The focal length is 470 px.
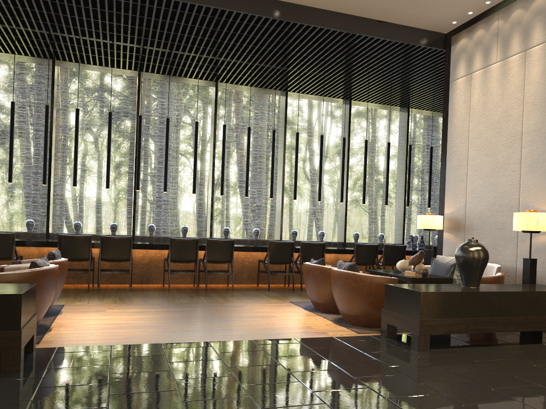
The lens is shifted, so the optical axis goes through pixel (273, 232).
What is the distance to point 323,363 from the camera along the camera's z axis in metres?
3.58

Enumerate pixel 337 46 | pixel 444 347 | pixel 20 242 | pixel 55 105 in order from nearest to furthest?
pixel 444 347
pixel 20 242
pixel 337 46
pixel 55 105

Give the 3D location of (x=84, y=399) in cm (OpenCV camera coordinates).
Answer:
(-107, 95, 268)

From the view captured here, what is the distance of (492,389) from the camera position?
10.3 feet

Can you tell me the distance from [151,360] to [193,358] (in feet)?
1.03

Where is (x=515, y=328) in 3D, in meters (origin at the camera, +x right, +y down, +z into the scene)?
(2.27, 0.90, 4.41)

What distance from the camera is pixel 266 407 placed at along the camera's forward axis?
266 centimetres

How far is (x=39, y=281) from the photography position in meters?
4.08

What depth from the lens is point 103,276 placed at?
7755mm

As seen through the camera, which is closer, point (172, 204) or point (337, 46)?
point (337, 46)

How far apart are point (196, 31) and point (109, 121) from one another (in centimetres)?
203

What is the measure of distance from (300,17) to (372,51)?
1539mm

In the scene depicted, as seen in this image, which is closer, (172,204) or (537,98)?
(537,98)

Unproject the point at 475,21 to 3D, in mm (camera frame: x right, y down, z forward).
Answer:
(2921, -3039, 6795)

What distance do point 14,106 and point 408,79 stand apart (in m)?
6.82

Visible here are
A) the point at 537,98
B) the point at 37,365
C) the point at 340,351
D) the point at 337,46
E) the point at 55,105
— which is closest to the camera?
the point at 37,365

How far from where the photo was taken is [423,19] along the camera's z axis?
693cm

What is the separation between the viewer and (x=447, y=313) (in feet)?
13.8

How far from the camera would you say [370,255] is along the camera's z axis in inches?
333

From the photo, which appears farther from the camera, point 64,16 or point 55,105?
point 55,105

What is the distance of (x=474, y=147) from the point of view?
674 cm

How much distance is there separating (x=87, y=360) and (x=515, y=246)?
16.9ft

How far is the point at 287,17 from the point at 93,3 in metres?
2.82
